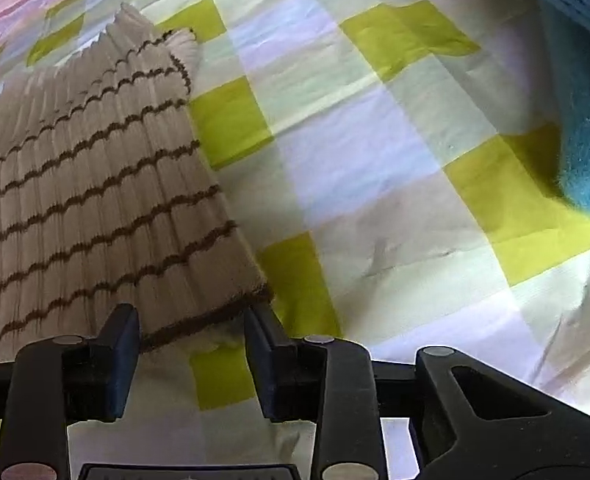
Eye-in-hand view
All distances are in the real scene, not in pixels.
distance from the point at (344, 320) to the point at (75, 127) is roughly 175 mm
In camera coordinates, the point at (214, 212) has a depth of 198 mm.
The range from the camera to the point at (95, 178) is 236 mm.
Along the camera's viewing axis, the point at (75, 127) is 261 mm out.
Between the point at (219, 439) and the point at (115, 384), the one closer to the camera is the point at (115, 384).
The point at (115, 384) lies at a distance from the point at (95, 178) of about 162 mm.
